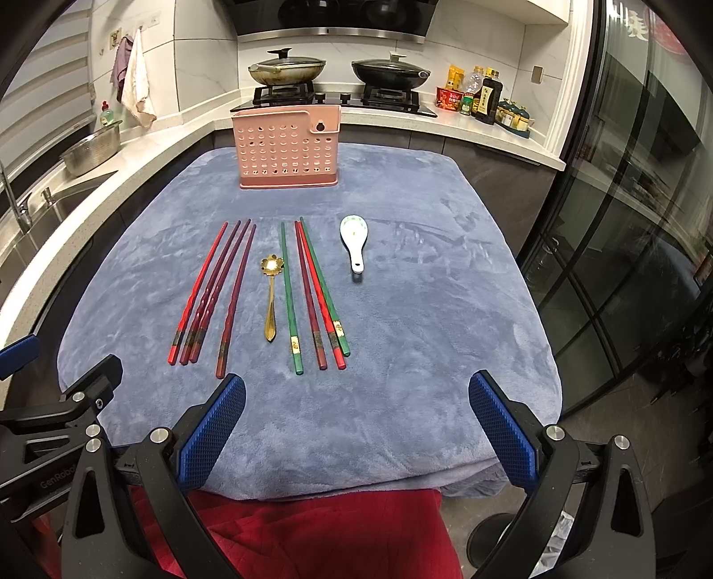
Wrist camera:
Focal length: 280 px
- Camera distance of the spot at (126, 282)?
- 12 in or so.
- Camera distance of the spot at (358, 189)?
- 19 in or so.
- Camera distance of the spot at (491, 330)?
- 12 in or so.
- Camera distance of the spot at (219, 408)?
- 3 in or so.
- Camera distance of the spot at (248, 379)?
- 9 in or so.
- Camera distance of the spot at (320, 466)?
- 8 in or so.
